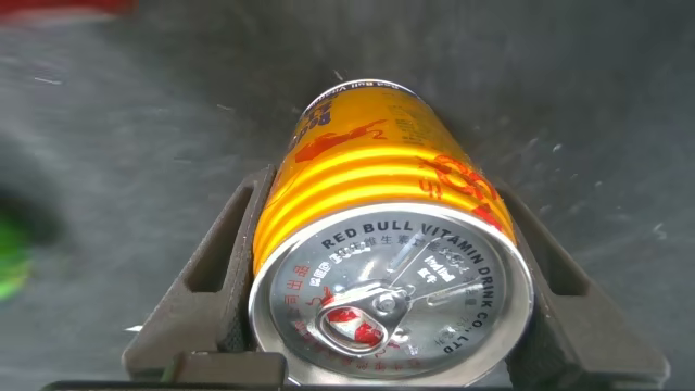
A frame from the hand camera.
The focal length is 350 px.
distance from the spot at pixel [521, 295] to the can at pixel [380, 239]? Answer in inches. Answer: Approx. 1.3 in
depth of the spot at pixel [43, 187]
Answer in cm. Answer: Approx. 17.5 cm
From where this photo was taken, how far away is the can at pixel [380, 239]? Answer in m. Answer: Approx. 0.071 m
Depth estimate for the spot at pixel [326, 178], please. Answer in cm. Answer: Approx. 7.7 cm
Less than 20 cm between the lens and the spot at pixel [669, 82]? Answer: Yes
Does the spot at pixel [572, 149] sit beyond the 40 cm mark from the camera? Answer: No
